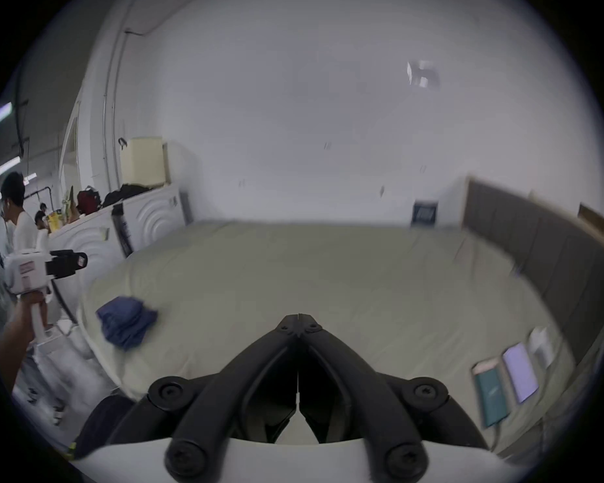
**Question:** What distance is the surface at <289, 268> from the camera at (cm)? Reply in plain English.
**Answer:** I'd estimate 66.8 cm.

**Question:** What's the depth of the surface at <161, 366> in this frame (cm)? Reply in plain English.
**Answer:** It's 27.9 cm away.

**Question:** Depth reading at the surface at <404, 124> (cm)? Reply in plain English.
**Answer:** The surface at <404, 124> sits about 85.6 cm away.

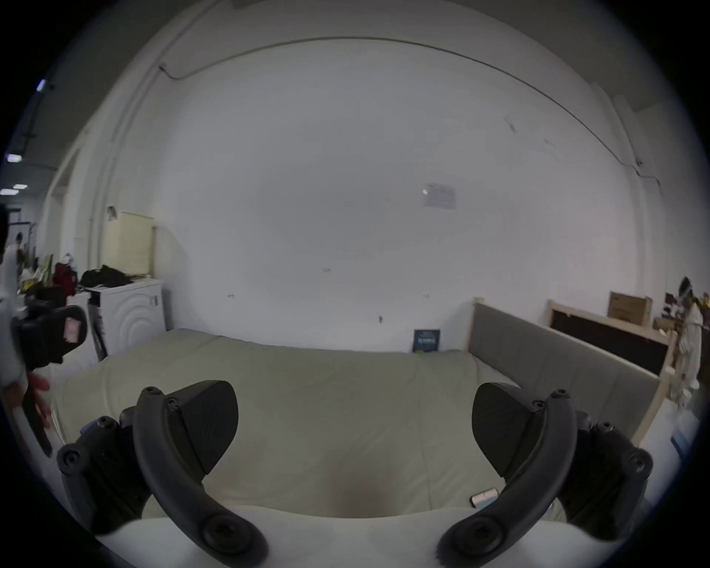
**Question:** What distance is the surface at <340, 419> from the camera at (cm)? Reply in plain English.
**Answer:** I'd estimate 59.4 cm.

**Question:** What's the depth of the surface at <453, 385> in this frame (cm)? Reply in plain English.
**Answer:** It's 78.8 cm away.

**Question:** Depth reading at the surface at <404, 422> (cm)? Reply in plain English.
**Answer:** The surface at <404, 422> sits about 58.0 cm away.

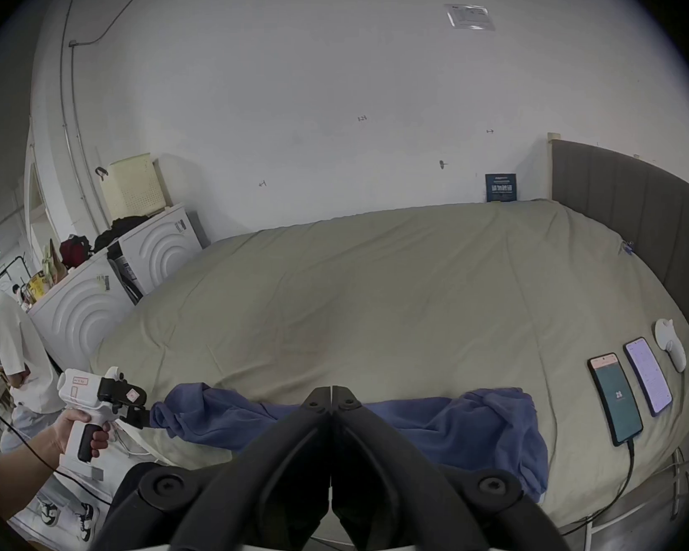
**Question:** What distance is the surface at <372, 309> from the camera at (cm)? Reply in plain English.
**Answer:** I'd estimate 49.0 cm.

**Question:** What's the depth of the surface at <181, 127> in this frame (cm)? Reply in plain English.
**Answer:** It's 112.4 cm away.

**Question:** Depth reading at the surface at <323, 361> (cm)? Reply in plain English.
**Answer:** The surface at <323, 361> sits about 40.0 cm away.

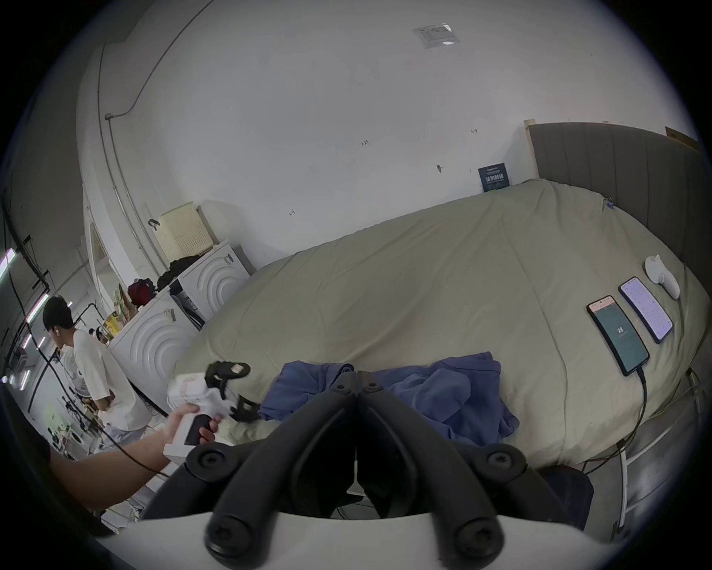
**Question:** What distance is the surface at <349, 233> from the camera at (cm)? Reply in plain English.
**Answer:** I'd estimate 135.2 cm.

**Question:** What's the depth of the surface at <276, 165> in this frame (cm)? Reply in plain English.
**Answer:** It's 116.9 cm away.

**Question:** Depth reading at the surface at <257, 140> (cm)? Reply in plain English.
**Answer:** The surface at <257, 140> sits about 107.8 cm away.

